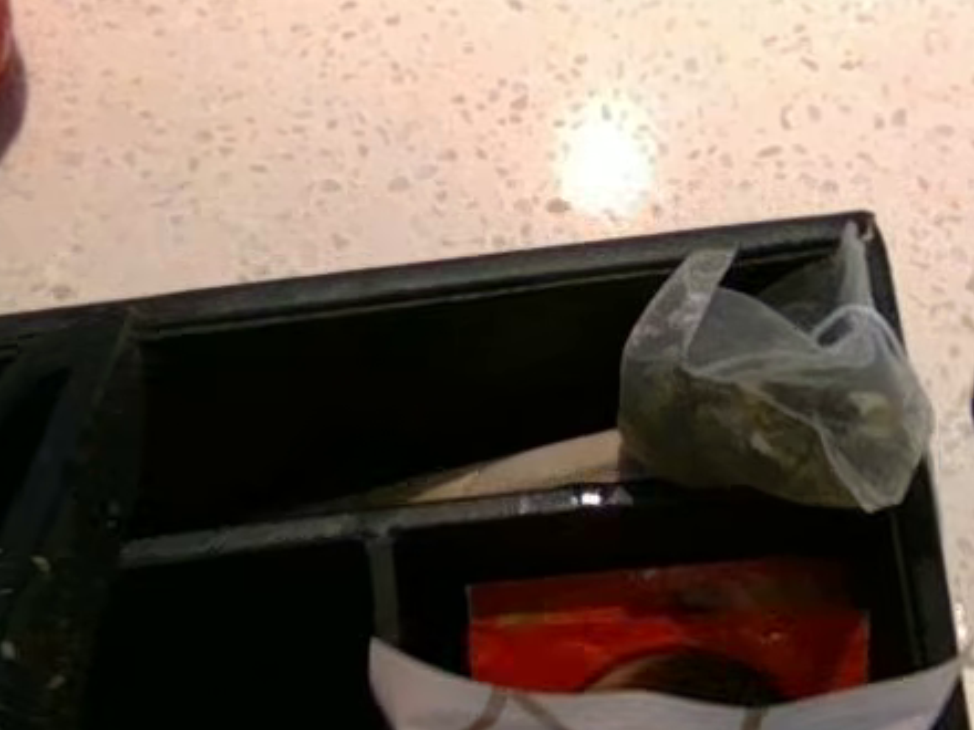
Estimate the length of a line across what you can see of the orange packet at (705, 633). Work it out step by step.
Actual size ≈ 6.1 cm
Endpoints: (465, 654), (868, 620)
Apparent size = √((868 − 465)² + (654 − 620)²) = 404 px
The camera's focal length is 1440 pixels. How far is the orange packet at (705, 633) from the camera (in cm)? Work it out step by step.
Depth = focal length × actual size / apparent size = 1440 × 6.1 / 404 = 21.7 cm
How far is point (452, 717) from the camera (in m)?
0.199
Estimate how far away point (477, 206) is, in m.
0.325
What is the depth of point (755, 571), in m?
0.219
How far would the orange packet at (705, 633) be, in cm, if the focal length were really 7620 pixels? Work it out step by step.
Depth = focal length × actual size / apparent size = 7620 × 6.1 / 404 = 115.1 cm
